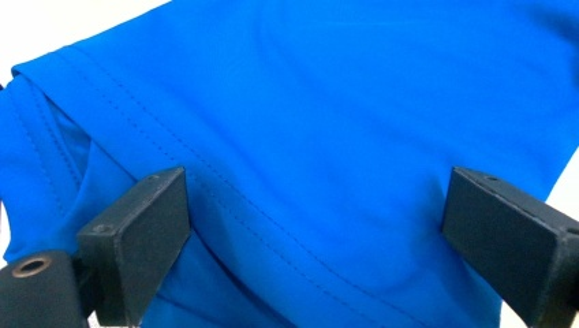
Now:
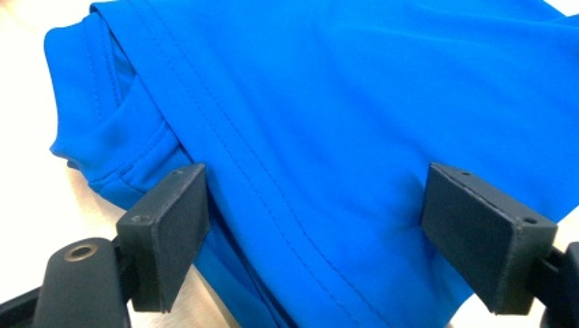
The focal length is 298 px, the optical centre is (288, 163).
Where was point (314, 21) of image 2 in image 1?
[497, 60]
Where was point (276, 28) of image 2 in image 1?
[455, 61]
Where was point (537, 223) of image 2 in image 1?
on the gripper
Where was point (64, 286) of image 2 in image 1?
on the gripper
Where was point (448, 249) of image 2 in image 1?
on the gripper
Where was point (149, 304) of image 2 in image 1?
on the gripper
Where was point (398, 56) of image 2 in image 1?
out of view
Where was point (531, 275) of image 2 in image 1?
on the gripper
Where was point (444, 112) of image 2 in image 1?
out of view
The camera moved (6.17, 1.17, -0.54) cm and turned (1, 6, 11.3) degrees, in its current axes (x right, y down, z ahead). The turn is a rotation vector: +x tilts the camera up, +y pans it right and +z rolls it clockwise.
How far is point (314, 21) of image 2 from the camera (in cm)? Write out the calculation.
In image 1: (497, 60)
Lens distortion: small
With the camera's turn undone = (497, 60) rotated by (-1, -6, -11.3) degrees = (431, 38)
Disparity in x = 431 - 314 = 117 px
Pixels from centre = 431 - 288 = 143 px
Depth = (focal length × move right - pixels from centre × move ahead) / disparity = (298 × 6.17 - 143 × (-0.54)) / 117 = (1838.66 - (-77.22)) / 117 = 1915.88 / 117 = 16.4 cm
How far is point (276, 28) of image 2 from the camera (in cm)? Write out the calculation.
In image 1: (455, 61)
Lens distortion: small
With the camera's turn undone = (455, 61) rotated by (-1, -6, -11.3) degrees = (394, 45)
Disparity in x = 394 - 276 = 118 px
Pixels from centre = 394 - 288 = 106 px
Depth = (focal length × move right - pixels from centre × move ahead) / disparity = (298 × 6.17 - 106 × (-0.54)) / 118 = (1838.66 - (-57.24)) / 118 = 1895.9 / 118 = 16.1 cm
